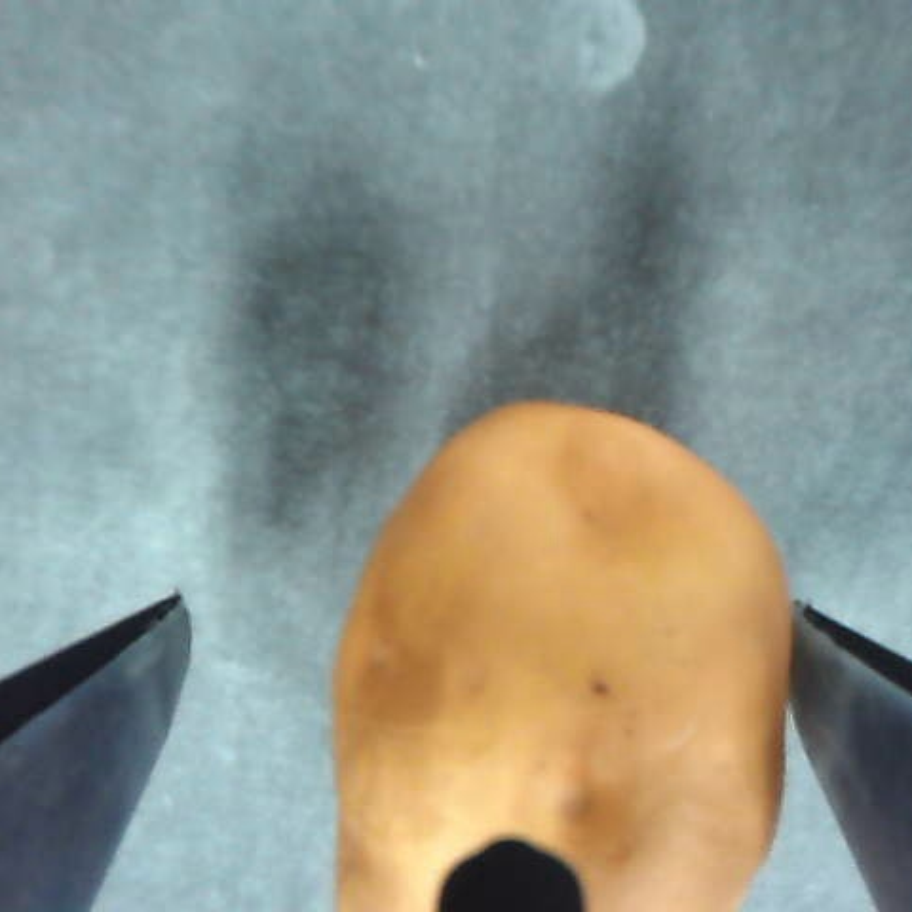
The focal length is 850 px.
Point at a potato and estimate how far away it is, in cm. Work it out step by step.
Pixel: (563, 683)
Opposite edges: (562, 405), (562, 859)
Span in pixels = 859 - 405 = 454 px
Actual span ≈ 5.7 cm
Distance = focal length * actual span / span in pixels = 850 * 5.7 / 454 = 10.7 cm
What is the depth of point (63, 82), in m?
0.138
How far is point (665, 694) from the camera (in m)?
0.101
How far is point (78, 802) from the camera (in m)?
0.098
